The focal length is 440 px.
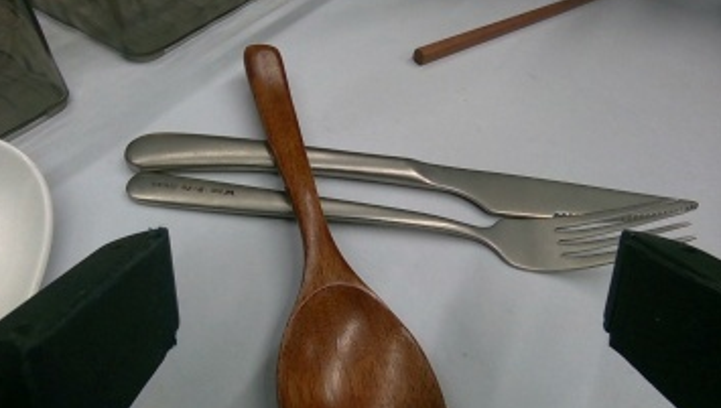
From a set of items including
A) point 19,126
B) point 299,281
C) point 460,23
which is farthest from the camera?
point 460,23

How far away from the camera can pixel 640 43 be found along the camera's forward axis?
0.920 feet

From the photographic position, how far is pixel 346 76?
0.216m

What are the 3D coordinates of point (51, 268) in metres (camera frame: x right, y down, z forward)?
(-0.095, 0.020, 0.132)

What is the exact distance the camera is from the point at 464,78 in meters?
0.229

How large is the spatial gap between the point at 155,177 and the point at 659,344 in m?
0.152

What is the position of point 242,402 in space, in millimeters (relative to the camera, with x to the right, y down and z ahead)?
(-32, 54, 116)

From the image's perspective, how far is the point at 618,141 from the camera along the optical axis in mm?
214

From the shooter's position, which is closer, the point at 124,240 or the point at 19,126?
the point at 124,240

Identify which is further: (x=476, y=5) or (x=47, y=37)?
(x=476, y=5)

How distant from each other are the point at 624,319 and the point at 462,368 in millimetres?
61

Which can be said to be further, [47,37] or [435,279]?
[47,37]

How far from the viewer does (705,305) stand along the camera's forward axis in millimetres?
66

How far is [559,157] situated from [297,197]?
0.407 feet

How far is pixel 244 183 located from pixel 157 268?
0.093 metres

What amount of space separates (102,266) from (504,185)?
0.150 meters

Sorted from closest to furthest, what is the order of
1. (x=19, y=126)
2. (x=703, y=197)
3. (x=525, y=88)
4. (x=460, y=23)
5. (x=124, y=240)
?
(x=124, y=240)
(x=19, y=126)
(x=703, y=197)
(x=525, y=88)
(x=460, y=23)

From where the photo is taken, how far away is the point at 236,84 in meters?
0.200

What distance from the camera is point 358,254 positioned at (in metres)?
0.151

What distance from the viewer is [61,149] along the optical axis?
6.43 inches

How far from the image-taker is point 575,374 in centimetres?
13.5

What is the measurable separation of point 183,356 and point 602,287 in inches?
5.54

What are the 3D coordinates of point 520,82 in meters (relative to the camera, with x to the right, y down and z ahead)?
(0.084, -0.064, 0.234)
